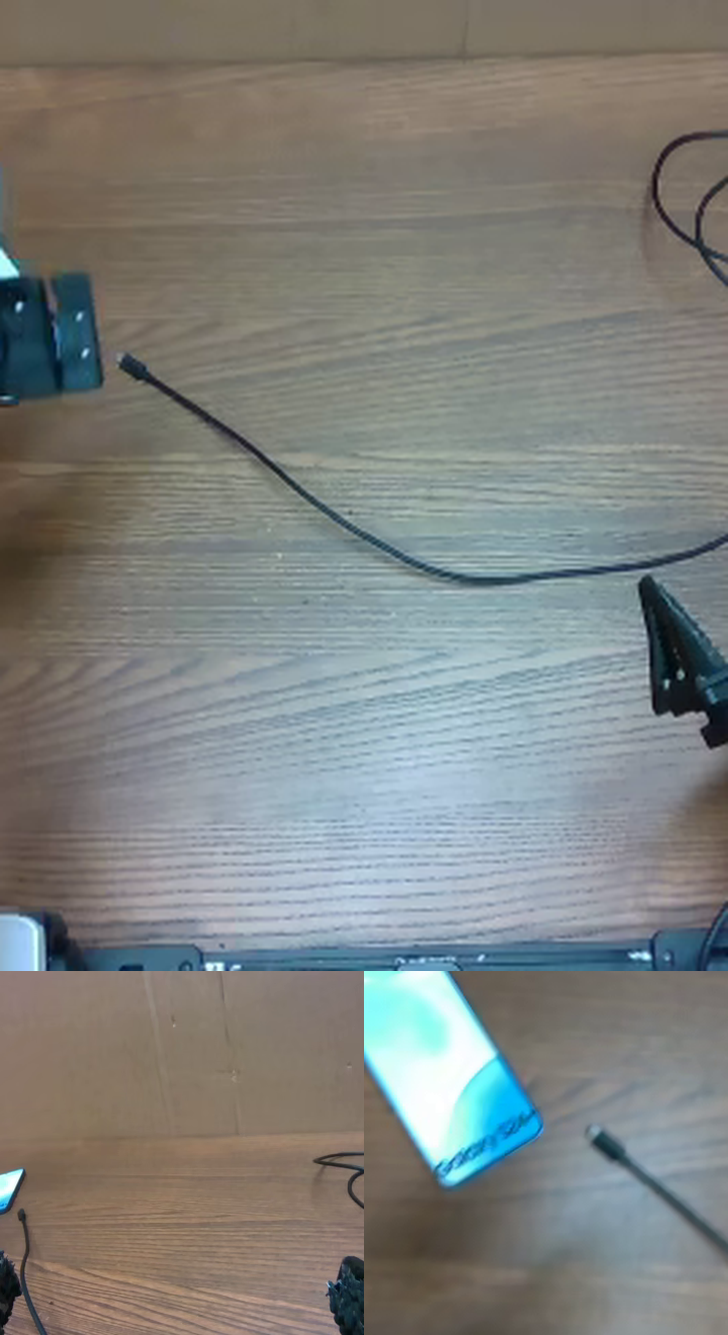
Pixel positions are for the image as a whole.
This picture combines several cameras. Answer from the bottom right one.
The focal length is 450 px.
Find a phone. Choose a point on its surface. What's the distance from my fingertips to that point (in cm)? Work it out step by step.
Where the fingertips would meet: pixel (567, 1334), depth ≈ 9.5 cm
Phone: pixel (429, 1057), depth ≈ 28.3 cm
Ahead = object depth - fingertip depth = 28.3 - 9.5 = 18.8 cm
Right of the fingertips ≈ -8.9 cm
Down from the fingertips ≈ -10.9 cm
Distance = sqrt(ahead^2 + right^2 + down^2) = sqrt(18.8^2 + (-8.9)^2 + (-10.9)^2) = 23.5 cm
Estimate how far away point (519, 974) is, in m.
0.301
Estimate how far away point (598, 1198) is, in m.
0.293
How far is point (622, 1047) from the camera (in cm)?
30.1
